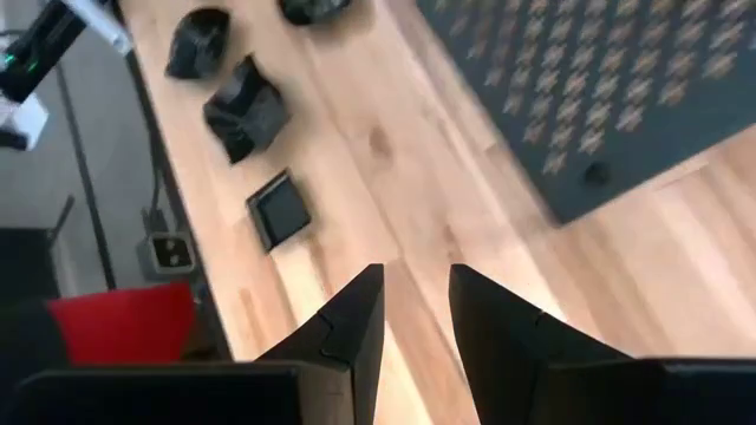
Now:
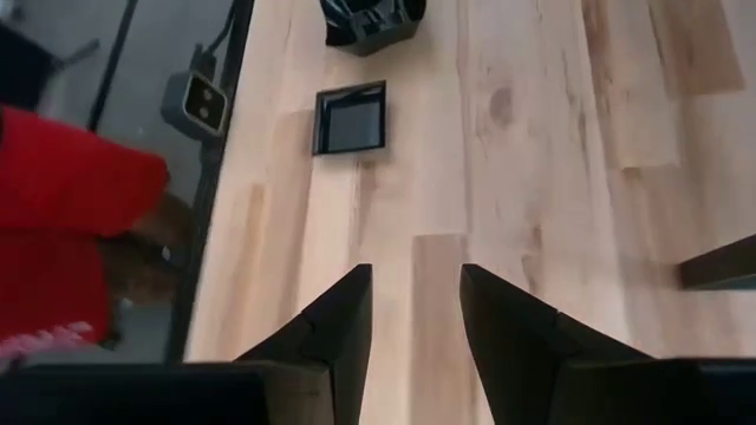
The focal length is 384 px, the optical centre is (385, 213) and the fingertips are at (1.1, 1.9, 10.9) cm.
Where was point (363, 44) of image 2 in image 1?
[259, 144]
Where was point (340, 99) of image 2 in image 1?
[265, 196]
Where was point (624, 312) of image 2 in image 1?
[533, 263]
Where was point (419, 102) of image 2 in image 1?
[320, 168]
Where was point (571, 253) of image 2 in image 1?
[478, 234]
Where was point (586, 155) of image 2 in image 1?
[455, 152]
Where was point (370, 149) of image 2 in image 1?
[304, 227]
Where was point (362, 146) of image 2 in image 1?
[297, 227]
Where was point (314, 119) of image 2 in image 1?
[255, 222]
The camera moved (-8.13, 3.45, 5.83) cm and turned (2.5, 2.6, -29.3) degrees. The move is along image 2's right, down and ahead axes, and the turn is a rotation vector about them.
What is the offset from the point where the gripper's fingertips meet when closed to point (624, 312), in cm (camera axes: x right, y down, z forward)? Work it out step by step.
Same point in image 1: (533, 263)
Lens distortion: small
Without the rotation = (533, 263) rotated by (-2.5, -2.6, 29.3) degrees = (468, 340)
Parallax in x = 468 - 624 = -156 px
Pixels from centre = 468 - 385 = 83 px
Depth = (focal length * move right - pixels from centre * move ahead) / parallax = (384 * (-8.13) - 83 * 5.83) / (-156) = (-3121.92 - 483.89) / (-156) = -3605.81 / (-156) = 23.1 cm
Right of the camera: about 14.6 cm
Down from the camera: about 6.0 cm
From the fingertips = (right, down, depth) - fingertips = (14.6, 6.0, 23.1) - (1.1, 1.9, 10.9) = (13.5, 4.1, 12.2) cm
Between the fingers? no
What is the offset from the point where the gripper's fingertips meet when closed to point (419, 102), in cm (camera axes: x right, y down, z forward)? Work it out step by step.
Same point in image 1: (320, 168)
Lens distortion: small
Without the rotation = (320, 168) rotated by (-2.5, -2.6, 29.3) degrees = (329, 154)
Parallax in x = 329 - 419 = -90 px
Pixels from centre = 329 - 385 = -56 px
Depth = (focal length * move right - pixels from centre * move ahead) / parallax = (384 * (-8.13) - (-56) * 5.83) / (-90) = (-3121.92 - (-326.48)) / (-90) = -2795.44 / (-90) = 31.1 cm
Right of the camera: about 2.8 cm
Down from the camera: about -9.1 cm
From the fingertips = (right, down, depth) - fingertips = (2.8, -9.1, 31.1) - (1.1, 1.9, 10.9) = (1.7, -11.0, 20.2) cm
Between the fingers? no
